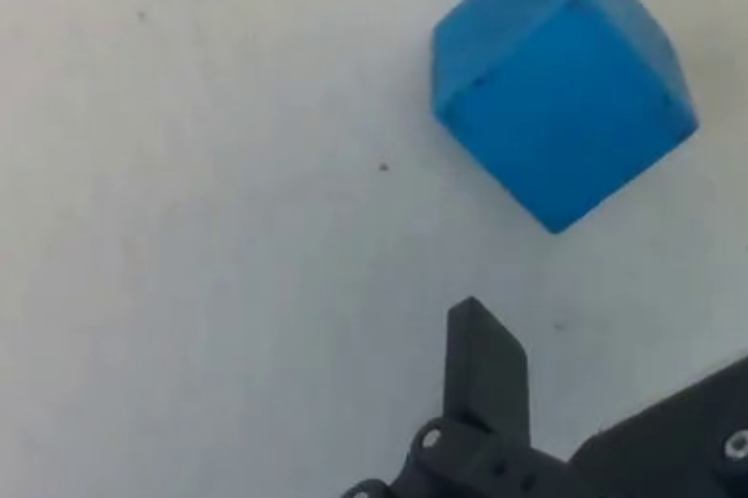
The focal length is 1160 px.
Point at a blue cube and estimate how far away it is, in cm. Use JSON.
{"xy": [561, 87], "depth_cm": 28.6}
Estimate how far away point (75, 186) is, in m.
0.353
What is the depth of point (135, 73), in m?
0.330
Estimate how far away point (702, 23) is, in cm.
33.0
